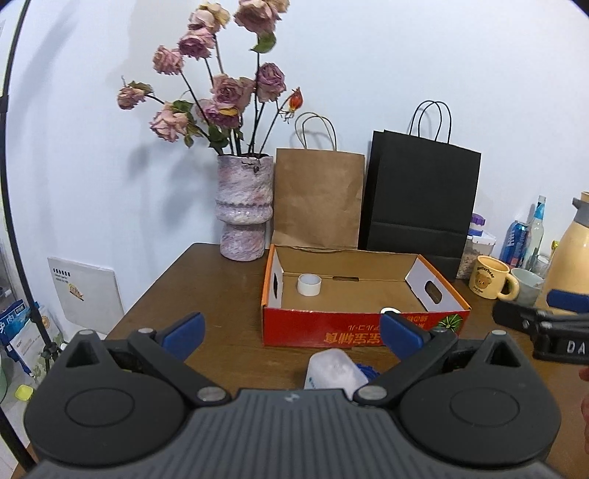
distance between the surface at x=435, y=262 and the brown paper bag at pixel x=318, y=199 - 12.5 in
distance between the red cardboard box at pixel x=295, y=328 and the white plastic container at pixel x=333, y=370 - 4.9 in
distance between the white tape roll at pixel x=309, y=285 and the brown counter at pixel x=206, y=291 - 7.7 in
distance between the black paper bag at pixel x=420, y=195 and the surface at x=326, y=130 - 10.5 in
distance between the surface at x=211, y=284 and the surface at x=60, y=181 - 29.9 in
